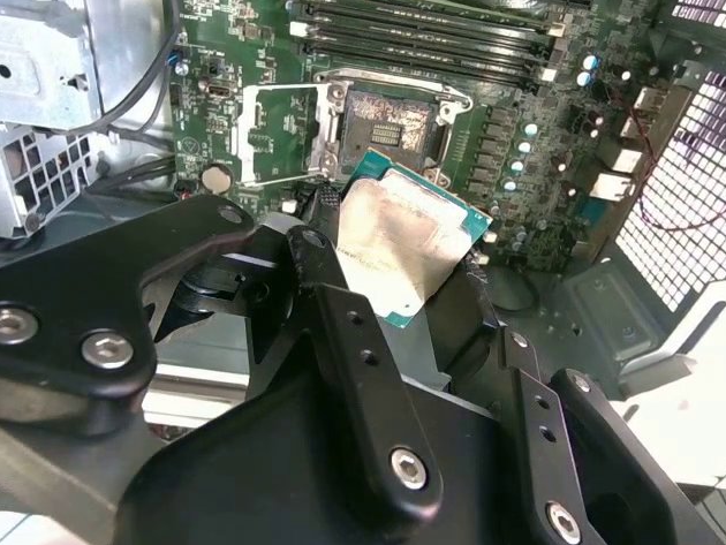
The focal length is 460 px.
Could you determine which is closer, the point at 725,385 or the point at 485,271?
the point at 725,385

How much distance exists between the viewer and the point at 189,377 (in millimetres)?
231

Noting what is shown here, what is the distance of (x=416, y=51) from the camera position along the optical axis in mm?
274

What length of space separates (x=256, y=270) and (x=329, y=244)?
0.80 inches

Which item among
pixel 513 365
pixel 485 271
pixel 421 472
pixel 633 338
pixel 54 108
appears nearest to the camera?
pixel 421 472

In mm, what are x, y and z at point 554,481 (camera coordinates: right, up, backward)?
(30, -33, -71)

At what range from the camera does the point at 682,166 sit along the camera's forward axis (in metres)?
0.256

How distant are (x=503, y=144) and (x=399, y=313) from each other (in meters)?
0.200

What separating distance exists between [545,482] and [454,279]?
78 mm

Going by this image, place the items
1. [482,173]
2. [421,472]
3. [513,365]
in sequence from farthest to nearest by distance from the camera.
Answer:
[482,173] > [513,365] > [421,472]

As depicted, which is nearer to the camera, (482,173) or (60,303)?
(60,303)

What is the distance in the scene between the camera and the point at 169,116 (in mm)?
315

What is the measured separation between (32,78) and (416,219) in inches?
7.90

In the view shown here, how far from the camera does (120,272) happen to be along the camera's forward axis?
0.244 feet

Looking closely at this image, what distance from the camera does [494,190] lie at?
0.329 m

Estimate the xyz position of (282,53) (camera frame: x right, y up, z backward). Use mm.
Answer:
(-49, 134, -278)

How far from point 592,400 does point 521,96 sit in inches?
9.44

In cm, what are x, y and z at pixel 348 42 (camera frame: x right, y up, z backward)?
(-0.9, 13.8, -27.1)

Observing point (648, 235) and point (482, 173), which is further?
point (482, 173)

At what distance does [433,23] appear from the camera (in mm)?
264

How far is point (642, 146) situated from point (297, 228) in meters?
0.263

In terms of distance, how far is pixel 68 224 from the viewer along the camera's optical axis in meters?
0.326

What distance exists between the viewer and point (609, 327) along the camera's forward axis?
27.2 centimetres
